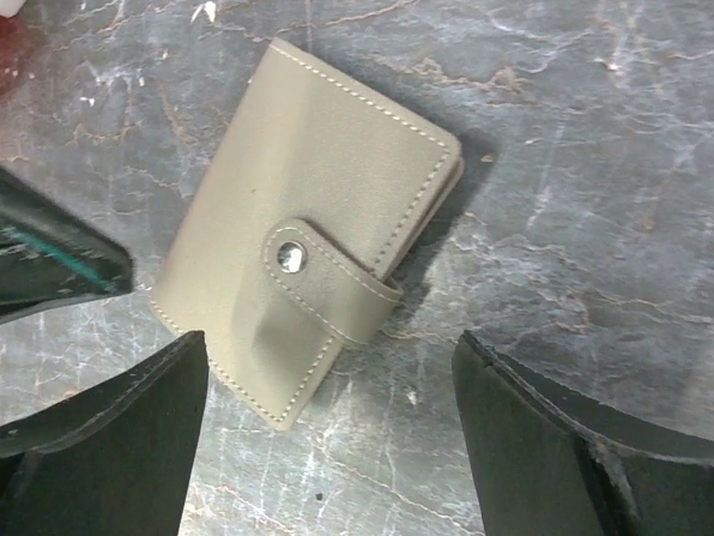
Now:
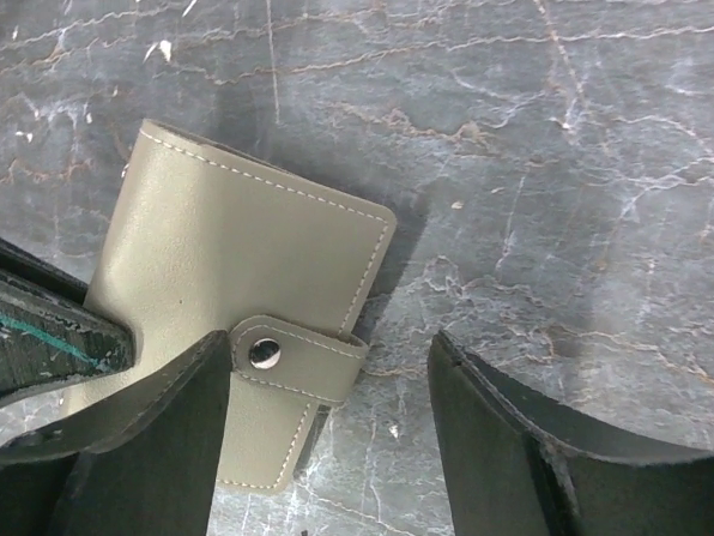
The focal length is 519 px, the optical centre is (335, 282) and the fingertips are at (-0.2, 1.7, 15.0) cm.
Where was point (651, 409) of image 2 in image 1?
[700, 390]
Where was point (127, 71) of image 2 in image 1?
[176, 34]
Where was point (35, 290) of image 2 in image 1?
[61, 219]
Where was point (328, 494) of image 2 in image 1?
[344, 458]
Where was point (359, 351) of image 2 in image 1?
[390, 294]
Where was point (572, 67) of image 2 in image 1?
[624, 0]
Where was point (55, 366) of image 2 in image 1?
[72, 285]
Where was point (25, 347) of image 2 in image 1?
[49, 267]
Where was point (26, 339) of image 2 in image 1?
[50, 261]
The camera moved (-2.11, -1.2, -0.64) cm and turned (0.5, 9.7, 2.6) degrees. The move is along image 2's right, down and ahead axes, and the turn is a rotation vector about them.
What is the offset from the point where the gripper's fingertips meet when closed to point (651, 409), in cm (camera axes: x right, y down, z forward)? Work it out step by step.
Match in image 1: (700, 390)
Lens distortion: small
With the camera's turn undone = (700, 390) rotated by (-0.5, -9.7, -2.6) degrees = (586, 371)
Shift in x = 586 - 651 = -65 px
Pixels from centre = 586 - 335 = 251 px
Depth = (focal length * move right - pixels from centre * move ahead) / shift = (519 * (-2.11) - 251 * (-0.64)) / (-65) = (-1095.09 - (-160.64)) / (-65) = -934.45 / (-65) = 14.4 cm
Right of the camera ~ 8.9 cm
Down from the camera ~ 3.6 cm
Offset = (right, down, depth) - fingertips = (8.9, 3.6, 14.4) - (-0.2, 1.7, 15.0) = (9.1, 1.9, -0.6) cm
Would the fingertips close on that exact spot? no
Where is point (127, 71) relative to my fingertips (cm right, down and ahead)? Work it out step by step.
Match in image 1: (176, 34)
Lens distortion: small
With the camera's turn undone = (176, 34) rotated by (-0.5, -9.7, -2.6) degrees = (62, 32)
Shift in x = 62 - 127 = -65 px
Pixels from centre = 62 - 335 = -273 px
Depth = (focal length * move right - pixels from centre * move ahead) / shift = (519 * (-2.11) - (-273) * (-0.64)) / (-65) = (-1095.09 - 174.72) / (-65) = -1269.81 / (-65) = 19.5 cm
Right of the camera = (x - centre x) * depth / focal length = (127 - 335) * 19.5 / 519 = -7.8 cm
Down from the camera = (y - centre y) * depth / focal length = (71 - 282) * 19.5 / 519 = -7.9 cm
Offset = (right, down, depth) - fingertips = (-7.8, -7.9, 19.5) - (-0.2, 1.7, 15.0) = (-7.6, -9.6, 4.5) cm
Would the fingertips close on that exact spot? no
